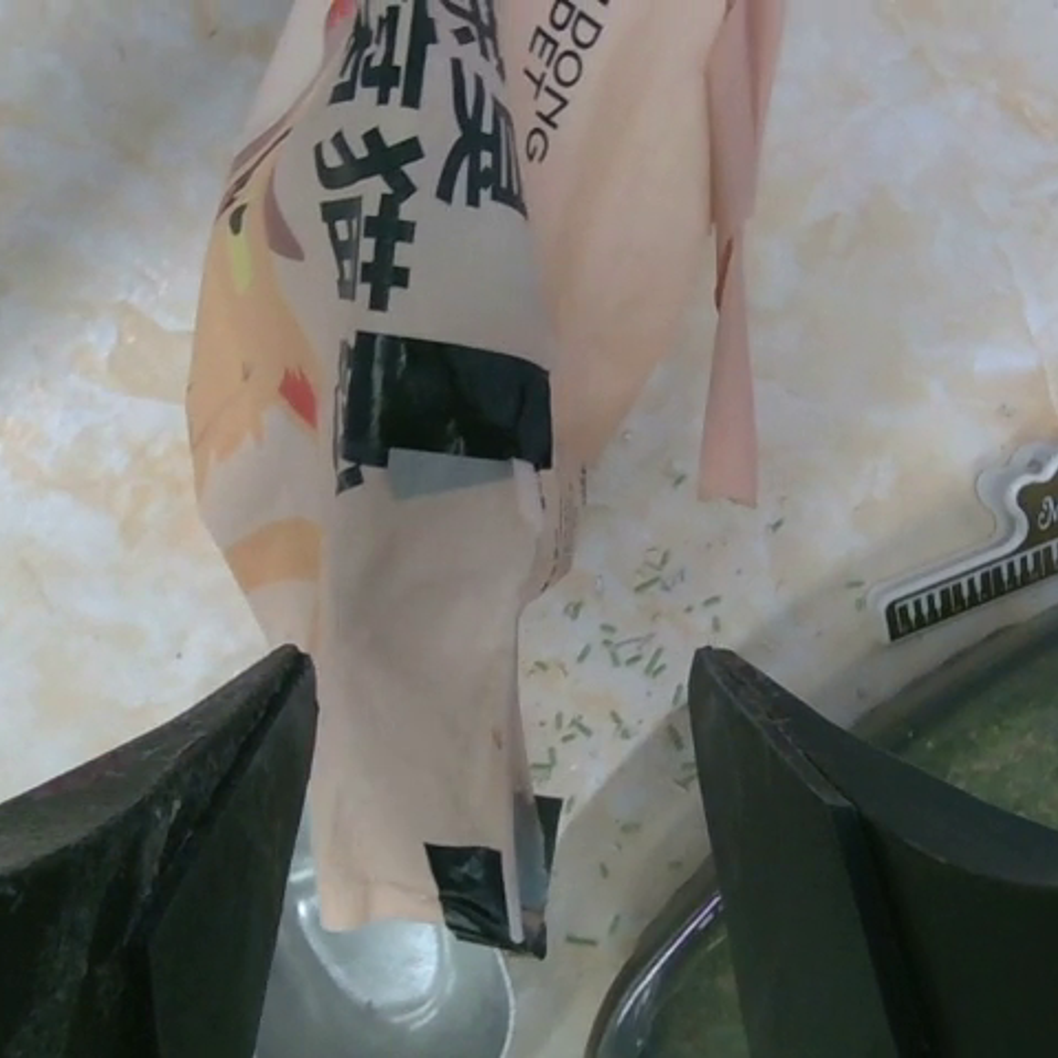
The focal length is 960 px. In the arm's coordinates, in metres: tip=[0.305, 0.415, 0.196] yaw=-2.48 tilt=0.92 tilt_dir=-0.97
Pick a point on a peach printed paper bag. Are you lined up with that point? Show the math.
Peach printed paper bag: pixel (483, 177)
Spot straight below the gripper: (504, 661)
Offset right in the image ≈ -0.005 m
Offset up in the image ≈ 0.076 m
Image right, in the arm's axes = (cos(yaw), sin(yaw)) = (cos(-2.48), sin(-2.48)) = (-0.789, -0.614)
Image up, in the arm's axes = (-sin(yaw), cos(yaw)) = (0.614, -0.789)
Move = offset right · image right + offset up · image up = -0.005 · (-0.789, -0.614) + 0.076 · (0.614, -0.789) = (0.051, -0.057) m
Target = tip + move = (0.305, 0.415) + (0.051, -0.057) = (0.356, 0.358) m
Length of the move = √(0.051² + (-0.057)²) = 0.076 m
Lined up (within 0.02 m)? 0.076 ≥ 0.02, so no
